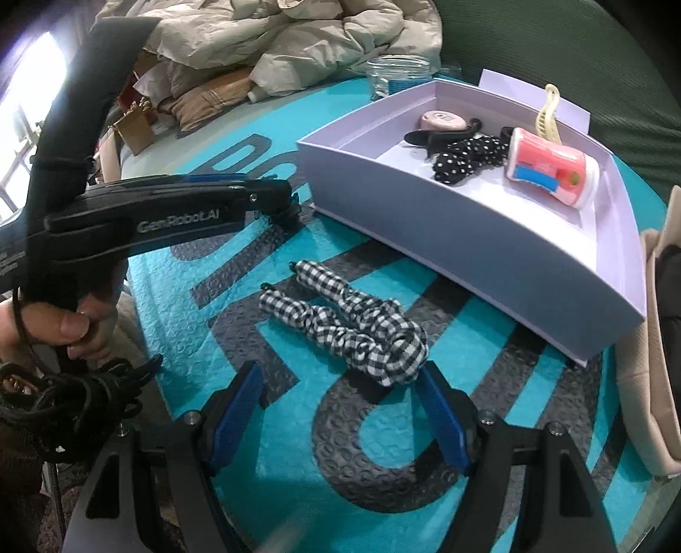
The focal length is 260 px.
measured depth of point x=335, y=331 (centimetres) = 11.8
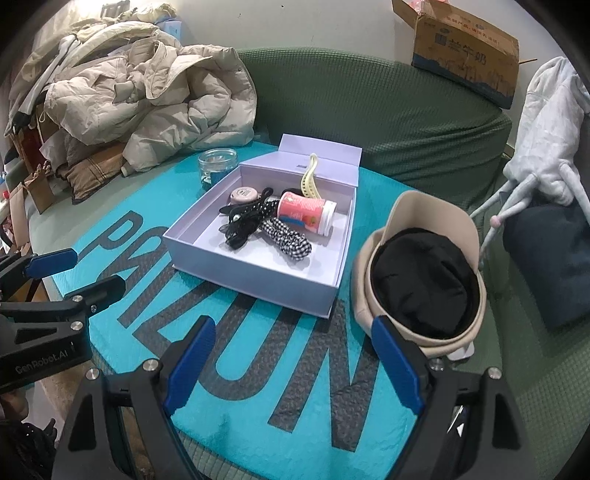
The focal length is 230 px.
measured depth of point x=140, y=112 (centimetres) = 49.2
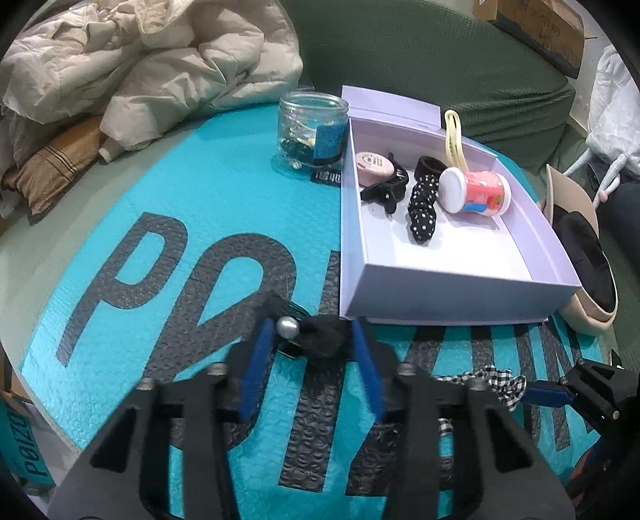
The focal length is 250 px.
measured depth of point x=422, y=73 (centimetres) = 36.4
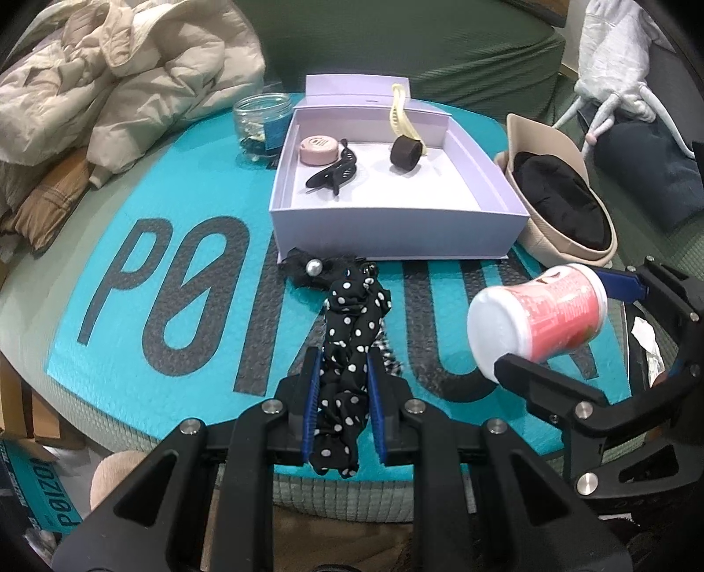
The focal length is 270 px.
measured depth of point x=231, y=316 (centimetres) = 21.0
